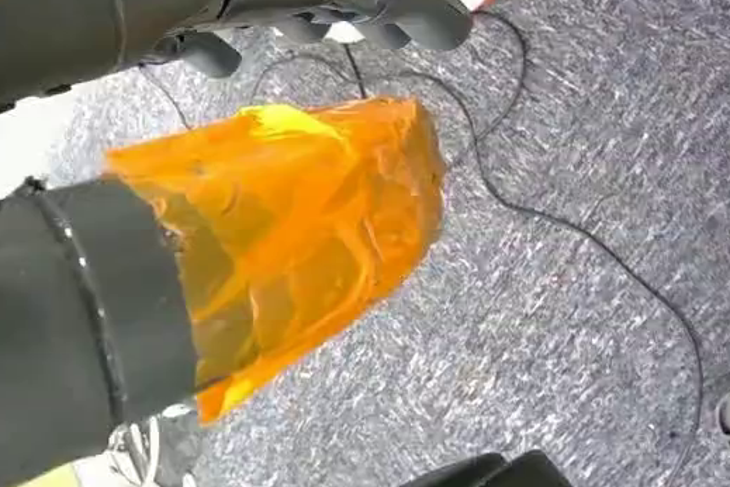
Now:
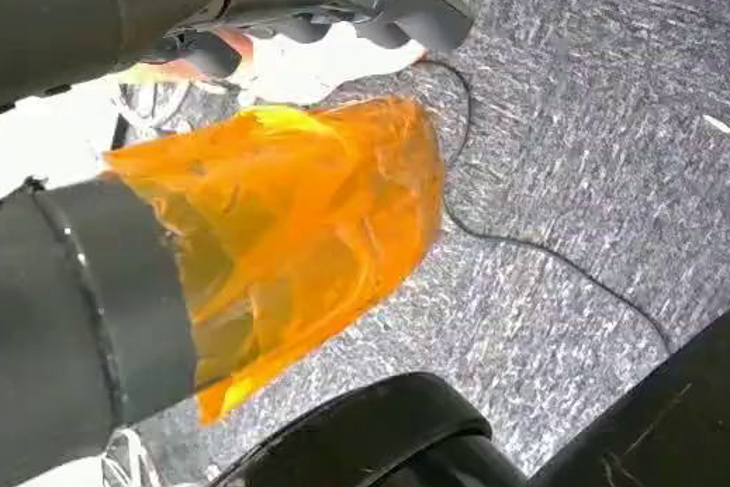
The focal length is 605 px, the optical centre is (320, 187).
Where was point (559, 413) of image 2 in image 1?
[567, 397]
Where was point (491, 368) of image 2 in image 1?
[503, 341]
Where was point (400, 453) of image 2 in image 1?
out of view
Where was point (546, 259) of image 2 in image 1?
[581, 241]
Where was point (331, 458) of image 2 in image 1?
moved
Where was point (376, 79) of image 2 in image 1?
hidden
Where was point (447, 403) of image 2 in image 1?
out of view
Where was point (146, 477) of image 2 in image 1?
hidden
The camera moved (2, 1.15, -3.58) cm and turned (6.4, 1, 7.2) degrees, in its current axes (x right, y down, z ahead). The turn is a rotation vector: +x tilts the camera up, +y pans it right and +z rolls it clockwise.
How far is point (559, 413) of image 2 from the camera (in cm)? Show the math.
Match in image 1: (567, 397)
Lens distortion: small
With the camera's turn undone = (567, 397) rotated by (-6.4, -1, -7.2) degrees = (595, 440)
Shift in x = 595 - 559 = 36 px
Pixels from centre = 595 - 320 = 275 px
Depth = (focal length * move right - pixels from centre * move ahead) / shift = (605 * 2 - 275 * (-3.58)) / 36 = (1210 - (-984.5)) / 36 = 2194.5 / 36 = 61.0 cm
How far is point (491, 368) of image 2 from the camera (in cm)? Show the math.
Match in image 1: (503, 341)
Lens distortion: small
With the camera's turn undone = (503, 341) rotated by (-6.4, -1, -7.2) degrees = (520, 390)
Shift in x = 520 - 491 = 29 px
Pixels from centre = 520 - 320 = 200 px
Depth = (focal length * move right - pixels from centre * move ahead) / shift = (605 * 2 - 200 * (-3.58)) / 29 = (1210 - (-716)) / 29 = 1926 / 29 = 66.4 cm
